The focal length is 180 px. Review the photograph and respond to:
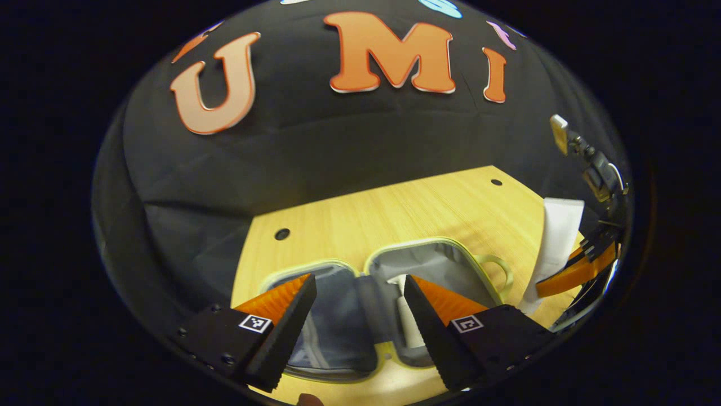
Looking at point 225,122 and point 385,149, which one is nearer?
point 225,122

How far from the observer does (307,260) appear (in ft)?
1.48

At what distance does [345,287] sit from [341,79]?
20.60 inches

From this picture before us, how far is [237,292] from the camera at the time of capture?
347 mm

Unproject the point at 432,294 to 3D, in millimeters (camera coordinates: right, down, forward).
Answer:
(54, 73, 110)

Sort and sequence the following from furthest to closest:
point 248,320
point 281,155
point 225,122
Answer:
point 281,155
point 225,122
point 248,320

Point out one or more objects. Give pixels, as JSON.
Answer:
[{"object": "pump bottle", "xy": [406, 321]}]

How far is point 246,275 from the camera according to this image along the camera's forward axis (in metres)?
0.40

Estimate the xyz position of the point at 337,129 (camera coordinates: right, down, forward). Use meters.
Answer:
(-0.060, -0.234, 0.444)

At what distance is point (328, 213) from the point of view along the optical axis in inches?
24.20

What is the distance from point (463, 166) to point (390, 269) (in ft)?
1.99

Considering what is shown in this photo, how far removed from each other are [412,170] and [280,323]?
0.66 m

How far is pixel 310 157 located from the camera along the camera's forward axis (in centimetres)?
48.8

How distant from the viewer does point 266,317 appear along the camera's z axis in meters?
0.07

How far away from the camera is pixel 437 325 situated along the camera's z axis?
0.234ft

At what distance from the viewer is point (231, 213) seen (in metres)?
0.55

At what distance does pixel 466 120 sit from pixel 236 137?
74.8 cm

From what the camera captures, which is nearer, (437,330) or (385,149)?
(437,330)
